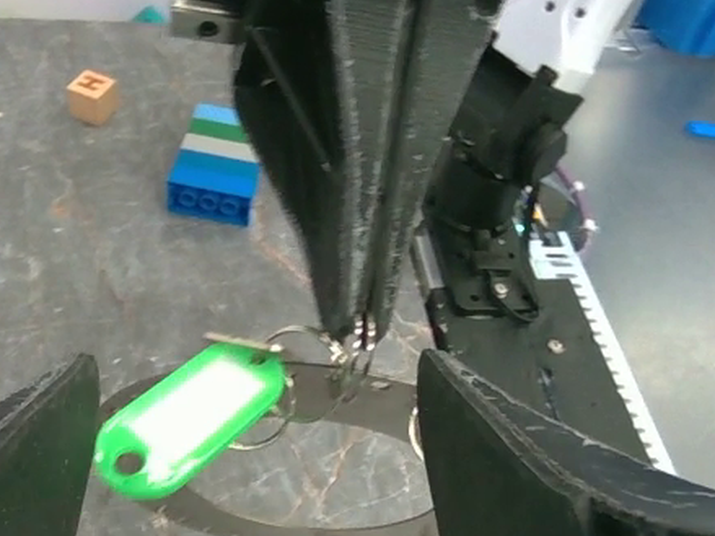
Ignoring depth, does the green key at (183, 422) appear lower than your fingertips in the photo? Yes.
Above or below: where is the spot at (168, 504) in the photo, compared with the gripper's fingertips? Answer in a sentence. The spot at (168, 504) appears below the gripper's fingertips in the photo.
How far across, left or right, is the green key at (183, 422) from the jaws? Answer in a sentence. Seen from the wrist camera, the green key at (183, 422) is offset from the fingertips by 1.6 centimetres left.
